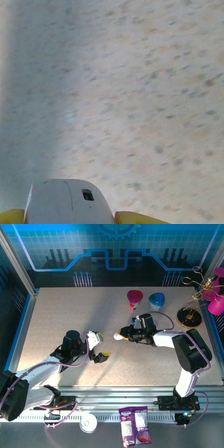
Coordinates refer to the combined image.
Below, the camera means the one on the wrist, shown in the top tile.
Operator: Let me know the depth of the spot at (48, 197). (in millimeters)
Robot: Approx. 92 millimeters
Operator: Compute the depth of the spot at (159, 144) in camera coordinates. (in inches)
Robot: Approx. 6 inches
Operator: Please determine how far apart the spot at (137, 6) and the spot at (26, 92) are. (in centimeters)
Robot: Approx. 14 centimeters
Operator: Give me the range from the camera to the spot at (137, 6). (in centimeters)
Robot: Approx. 15 centimeters
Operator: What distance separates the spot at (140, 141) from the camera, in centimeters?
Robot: Approx. 16 centimeters
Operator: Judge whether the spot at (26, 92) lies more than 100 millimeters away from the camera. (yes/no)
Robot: Yes
